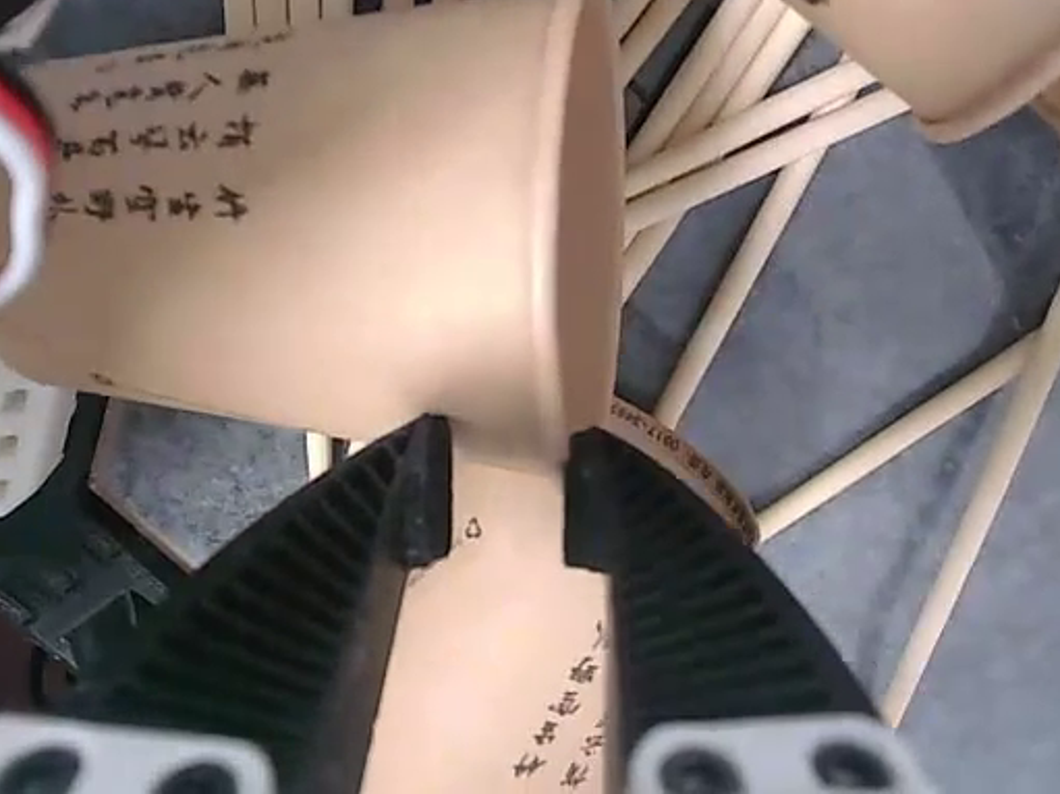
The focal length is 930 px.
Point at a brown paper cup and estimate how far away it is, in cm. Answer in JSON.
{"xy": [341, 229], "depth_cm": 12.1}
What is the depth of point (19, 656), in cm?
21.8
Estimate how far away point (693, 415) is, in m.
0.201
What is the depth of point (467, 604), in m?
0.149
